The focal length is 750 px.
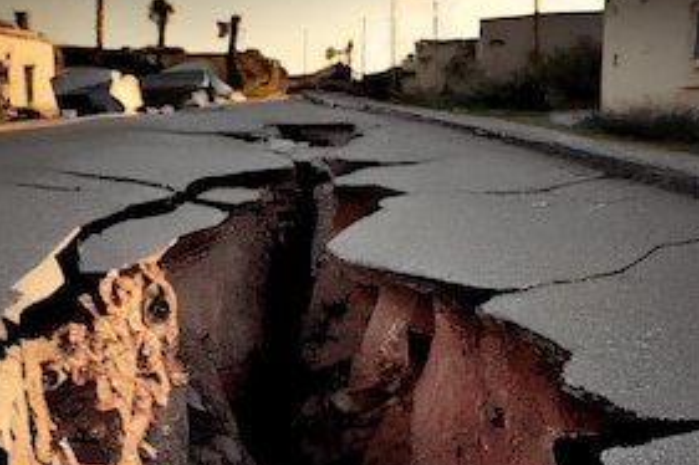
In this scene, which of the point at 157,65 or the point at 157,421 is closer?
the point at 157,421

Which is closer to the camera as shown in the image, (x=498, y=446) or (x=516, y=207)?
(x=498, y=446)

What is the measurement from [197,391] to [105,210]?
120cm

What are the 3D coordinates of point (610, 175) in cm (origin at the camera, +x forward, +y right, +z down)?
(604, 201, -42)

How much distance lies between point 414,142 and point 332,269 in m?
3.64

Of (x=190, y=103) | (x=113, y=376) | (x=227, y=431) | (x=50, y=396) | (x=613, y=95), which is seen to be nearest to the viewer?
(x=50, y=396)

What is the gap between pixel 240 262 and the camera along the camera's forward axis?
17.4 ft

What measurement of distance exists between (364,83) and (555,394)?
1940 inches

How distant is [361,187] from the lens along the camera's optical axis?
5454mm

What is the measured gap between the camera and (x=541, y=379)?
2578 mm

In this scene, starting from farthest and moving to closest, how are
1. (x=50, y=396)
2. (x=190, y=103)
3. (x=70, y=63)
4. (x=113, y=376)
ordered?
1. (x=70, y=63)
2. (x=190, y=103)
3. (x=113, y=376)
4. (x=50, y=396)

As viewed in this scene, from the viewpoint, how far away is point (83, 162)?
591 cm

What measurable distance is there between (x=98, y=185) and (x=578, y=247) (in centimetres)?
304

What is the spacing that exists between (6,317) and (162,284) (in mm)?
1659

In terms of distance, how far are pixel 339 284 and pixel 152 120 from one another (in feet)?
23.0

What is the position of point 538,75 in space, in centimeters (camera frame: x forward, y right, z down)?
(2425, 576, -470)

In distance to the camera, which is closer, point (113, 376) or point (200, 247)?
point (113, 376)

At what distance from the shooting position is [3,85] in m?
21.6

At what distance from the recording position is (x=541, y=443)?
2.58 metres

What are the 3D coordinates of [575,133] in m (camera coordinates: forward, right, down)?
(11.08, 3.18, -1.36)

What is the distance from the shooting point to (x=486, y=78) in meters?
32.3

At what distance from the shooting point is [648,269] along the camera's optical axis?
128 inches

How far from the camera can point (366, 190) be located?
5.44 m
